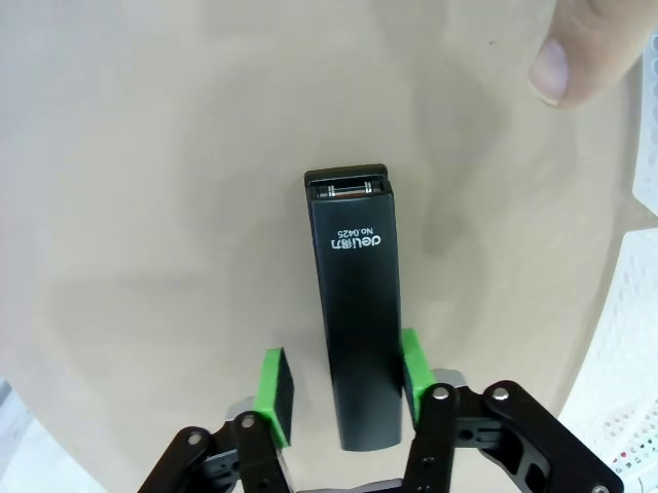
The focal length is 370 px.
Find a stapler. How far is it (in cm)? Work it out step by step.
Location: (354, 318)
Edges: (323, 313), (400, 302)
Size in pixels = √((400 - 323)² + (313 - 302)²) = 78 px
True size ≈ 2.7 cm
Depth = focal length × true size / size in pixels = 370 × 2.7 / 78 = 12.8 cm
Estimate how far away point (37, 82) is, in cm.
11.7
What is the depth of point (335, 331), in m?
0.129
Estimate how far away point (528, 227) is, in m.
0.162
